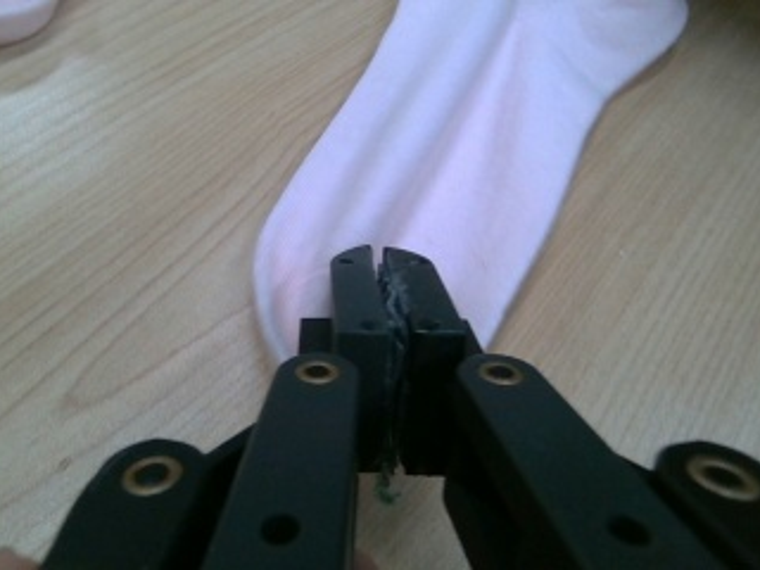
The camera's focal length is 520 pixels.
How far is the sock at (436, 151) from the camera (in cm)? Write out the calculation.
True size ≈ 6.4 cm
Opposite edges: (348, 97), (552, 224)
Size in pixels = √((552 − 348)² + (224 − 97)²) = 240 px
Depth = focal length × true size ÷ size in pixels = 520 × 6.4 ÷ 240 = 13.9 cm
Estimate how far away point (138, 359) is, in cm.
10.4
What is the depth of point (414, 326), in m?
0.077
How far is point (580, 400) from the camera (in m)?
0.110
